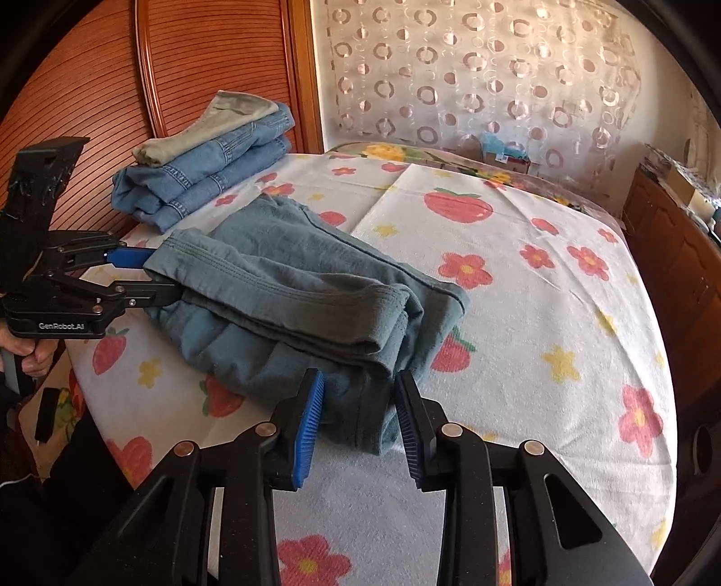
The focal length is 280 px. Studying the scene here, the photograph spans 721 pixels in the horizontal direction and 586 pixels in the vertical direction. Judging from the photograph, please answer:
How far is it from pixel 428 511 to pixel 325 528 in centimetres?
4.7

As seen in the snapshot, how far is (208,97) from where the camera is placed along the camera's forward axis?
2.194 feet

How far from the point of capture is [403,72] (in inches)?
54.84

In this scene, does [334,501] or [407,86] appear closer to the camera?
[334,501]

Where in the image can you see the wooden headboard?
(203, 68)

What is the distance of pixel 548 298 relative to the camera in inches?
7.33

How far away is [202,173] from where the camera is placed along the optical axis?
0.316 metres

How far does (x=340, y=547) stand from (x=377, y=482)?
0.122 feet

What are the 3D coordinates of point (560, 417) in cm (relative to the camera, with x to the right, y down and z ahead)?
(11.6, 6.0, 12.4)

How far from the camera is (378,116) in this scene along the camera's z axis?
1.723 metres

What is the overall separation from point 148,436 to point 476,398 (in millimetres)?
198

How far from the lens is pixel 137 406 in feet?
0.478

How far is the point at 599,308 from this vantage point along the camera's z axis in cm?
17.6

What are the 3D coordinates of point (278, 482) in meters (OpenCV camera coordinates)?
(-0.021, 0.046, 0.065)

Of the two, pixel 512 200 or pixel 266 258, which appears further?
pixel 512 200

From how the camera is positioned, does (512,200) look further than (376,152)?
No

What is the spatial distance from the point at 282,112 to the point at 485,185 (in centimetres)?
33.8

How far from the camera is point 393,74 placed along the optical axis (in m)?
1.432
